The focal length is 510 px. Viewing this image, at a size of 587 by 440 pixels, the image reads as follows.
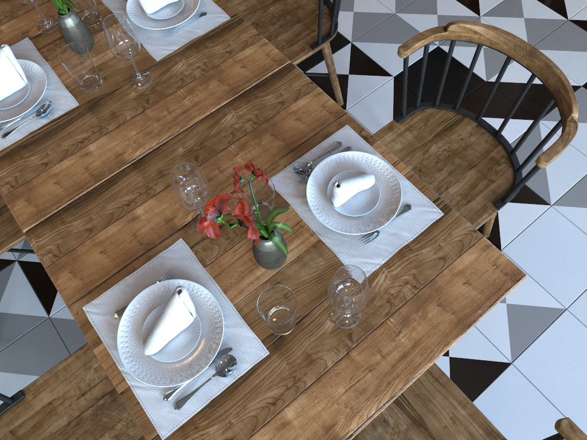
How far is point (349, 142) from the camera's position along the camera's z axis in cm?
133

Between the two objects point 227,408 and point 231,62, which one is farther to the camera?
point 231,62

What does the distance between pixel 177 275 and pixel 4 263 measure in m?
1.26

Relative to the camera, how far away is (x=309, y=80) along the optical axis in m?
1.44

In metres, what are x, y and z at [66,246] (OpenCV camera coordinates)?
(-0.55, 0.12, 1.23)

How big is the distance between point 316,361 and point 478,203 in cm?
77

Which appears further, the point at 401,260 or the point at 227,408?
the point at 401,260

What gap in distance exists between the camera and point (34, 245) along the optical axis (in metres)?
1.24

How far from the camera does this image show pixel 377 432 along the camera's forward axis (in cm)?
126

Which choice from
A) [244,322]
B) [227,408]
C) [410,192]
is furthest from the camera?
[410,192]

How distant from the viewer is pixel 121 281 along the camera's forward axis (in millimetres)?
1180

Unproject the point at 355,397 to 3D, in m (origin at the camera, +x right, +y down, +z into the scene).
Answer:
(0.13, 0.41, 1.03)

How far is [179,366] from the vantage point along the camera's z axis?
1078mm

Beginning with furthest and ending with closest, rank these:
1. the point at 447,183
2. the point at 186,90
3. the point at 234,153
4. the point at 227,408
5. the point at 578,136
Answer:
the point at 578,136, the point at 447,183, the point at 186,90, the point at 234,153, the point at 227,408

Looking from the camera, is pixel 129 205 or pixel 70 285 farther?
pixel 129 205

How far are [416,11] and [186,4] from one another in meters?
1.44

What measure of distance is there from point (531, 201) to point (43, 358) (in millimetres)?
1980

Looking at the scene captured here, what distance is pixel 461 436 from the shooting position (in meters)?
1.25

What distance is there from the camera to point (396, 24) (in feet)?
8.45

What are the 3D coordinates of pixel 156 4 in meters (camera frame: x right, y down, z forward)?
(-0.42, -0.60, 1.57)

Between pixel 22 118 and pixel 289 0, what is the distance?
1103 mm

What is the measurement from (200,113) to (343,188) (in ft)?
1.67

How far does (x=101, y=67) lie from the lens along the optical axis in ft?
4.93
